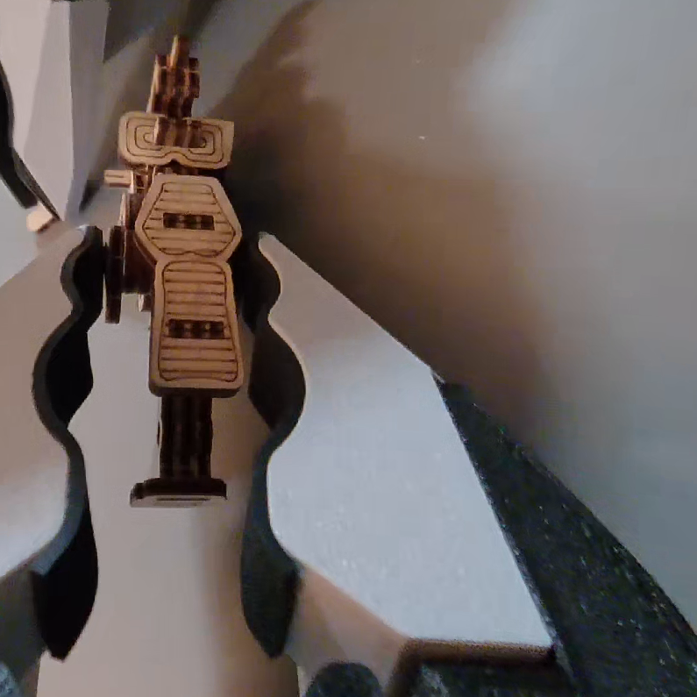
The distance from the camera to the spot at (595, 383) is 13.3 centimeters.
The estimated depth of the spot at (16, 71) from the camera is 14.5 centimeters.
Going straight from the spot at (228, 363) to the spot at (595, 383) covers 6.2 centimeters.
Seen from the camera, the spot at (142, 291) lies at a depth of 12.5 centimeters.
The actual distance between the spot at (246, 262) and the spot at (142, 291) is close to 2.0 centimeters.
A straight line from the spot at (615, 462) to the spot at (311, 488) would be 6.6 centimeters long.
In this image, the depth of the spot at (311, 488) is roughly 8.1 centimeters.
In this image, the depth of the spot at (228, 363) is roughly 11.3 centimeters.
